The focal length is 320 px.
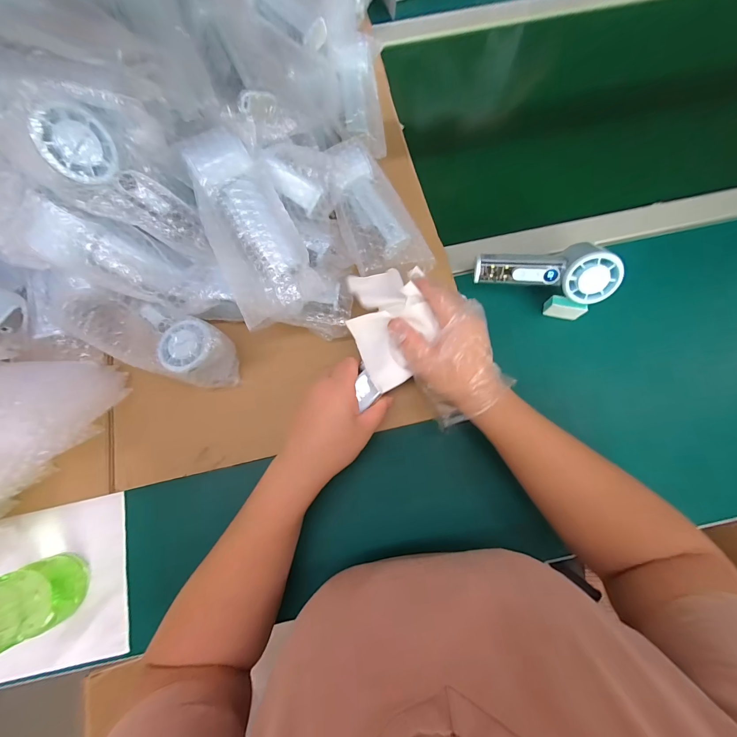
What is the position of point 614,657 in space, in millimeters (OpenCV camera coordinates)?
(139, 163, 181)

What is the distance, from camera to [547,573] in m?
0.248

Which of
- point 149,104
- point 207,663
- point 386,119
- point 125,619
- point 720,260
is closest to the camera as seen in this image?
point 207,663

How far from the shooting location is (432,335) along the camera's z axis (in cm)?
32.7

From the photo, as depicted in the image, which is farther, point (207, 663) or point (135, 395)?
point (135, 395)

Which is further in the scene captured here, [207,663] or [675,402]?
[675,402]

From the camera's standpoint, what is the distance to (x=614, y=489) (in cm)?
29.1

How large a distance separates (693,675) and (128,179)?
0.545 meters

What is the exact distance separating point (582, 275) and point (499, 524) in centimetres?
29.3

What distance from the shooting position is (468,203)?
51.74 inches

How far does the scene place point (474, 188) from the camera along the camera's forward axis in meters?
1.272

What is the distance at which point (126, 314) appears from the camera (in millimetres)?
348

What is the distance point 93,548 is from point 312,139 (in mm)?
531

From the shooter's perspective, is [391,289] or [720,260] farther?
[720,260]

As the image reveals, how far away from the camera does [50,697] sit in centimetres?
106.7

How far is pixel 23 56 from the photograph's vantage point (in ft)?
0.818

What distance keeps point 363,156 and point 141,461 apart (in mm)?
458

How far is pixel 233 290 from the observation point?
1.101ft

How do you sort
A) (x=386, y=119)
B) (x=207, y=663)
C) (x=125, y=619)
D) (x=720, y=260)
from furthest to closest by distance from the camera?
(x=720, y=260)
(x=386, y=119)
(x=125, y=619)
(x=207, y=663)

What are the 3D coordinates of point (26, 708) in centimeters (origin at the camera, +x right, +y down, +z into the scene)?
(-108.1, 107.3, 101.7)

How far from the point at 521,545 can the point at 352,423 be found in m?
0.236

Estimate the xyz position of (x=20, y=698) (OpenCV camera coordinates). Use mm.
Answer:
(-1095, 1040, 1015)

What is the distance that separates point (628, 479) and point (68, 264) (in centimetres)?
56.3
